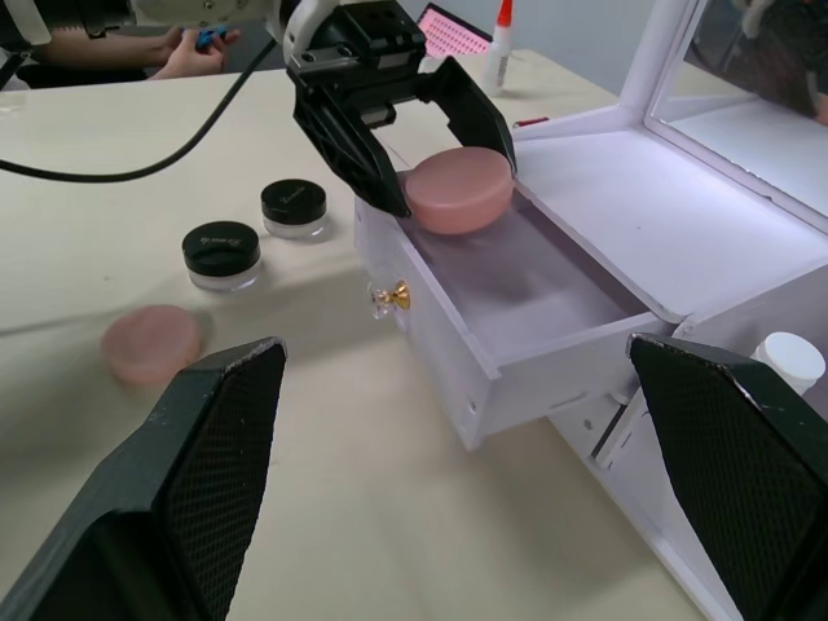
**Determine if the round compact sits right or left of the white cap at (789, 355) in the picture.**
Left

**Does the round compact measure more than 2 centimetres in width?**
Yes

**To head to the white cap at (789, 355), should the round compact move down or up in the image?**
Down

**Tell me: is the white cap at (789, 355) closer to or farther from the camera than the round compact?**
Closer

